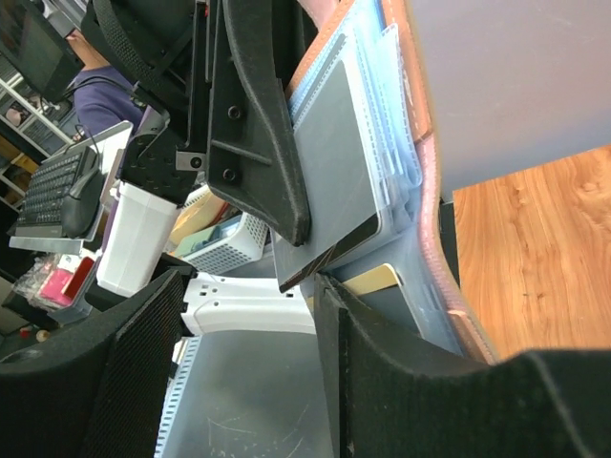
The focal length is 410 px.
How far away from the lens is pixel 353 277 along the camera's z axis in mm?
131

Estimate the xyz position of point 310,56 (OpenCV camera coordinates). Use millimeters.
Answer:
(2, -62, 149)

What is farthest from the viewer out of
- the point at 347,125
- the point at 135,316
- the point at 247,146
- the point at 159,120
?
the point at 159,120

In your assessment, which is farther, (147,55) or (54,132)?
(54,132)

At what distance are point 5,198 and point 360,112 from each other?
4.638m

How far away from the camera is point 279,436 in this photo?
0.558 meters

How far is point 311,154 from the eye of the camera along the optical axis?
0.462 ft

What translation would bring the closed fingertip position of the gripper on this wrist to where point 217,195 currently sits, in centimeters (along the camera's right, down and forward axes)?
(-2.1, -3.5, 4.2)

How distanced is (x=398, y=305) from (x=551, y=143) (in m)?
0.628

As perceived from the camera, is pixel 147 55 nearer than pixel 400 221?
No

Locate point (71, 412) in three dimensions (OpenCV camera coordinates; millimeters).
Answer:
(-35, 28, 58)

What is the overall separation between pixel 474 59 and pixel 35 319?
3847 mm

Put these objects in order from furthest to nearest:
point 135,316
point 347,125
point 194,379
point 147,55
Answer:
1. point 194,379
2. point 147,55
3. point 347,125
4. point 135,316

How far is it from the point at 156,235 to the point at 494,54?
18.97 inches

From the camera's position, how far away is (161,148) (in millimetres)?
287

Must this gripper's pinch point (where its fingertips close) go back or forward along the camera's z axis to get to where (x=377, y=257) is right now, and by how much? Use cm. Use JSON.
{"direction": "back", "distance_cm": 3.0}

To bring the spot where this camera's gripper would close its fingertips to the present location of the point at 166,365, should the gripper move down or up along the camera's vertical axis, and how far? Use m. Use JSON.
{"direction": "down", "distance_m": 0.021}

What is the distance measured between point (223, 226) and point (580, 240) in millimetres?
618

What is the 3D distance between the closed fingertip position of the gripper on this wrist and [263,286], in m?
0.329

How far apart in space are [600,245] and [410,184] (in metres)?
0.505

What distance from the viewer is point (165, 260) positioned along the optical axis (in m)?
0.492

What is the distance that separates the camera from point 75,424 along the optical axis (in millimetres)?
60

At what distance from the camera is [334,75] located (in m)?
0.127

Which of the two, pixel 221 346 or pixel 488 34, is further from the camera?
pixel 221 346

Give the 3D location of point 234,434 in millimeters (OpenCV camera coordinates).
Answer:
(-106, 305, 600)

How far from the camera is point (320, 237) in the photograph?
0.450 ft

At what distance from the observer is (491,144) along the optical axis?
0.647 meters
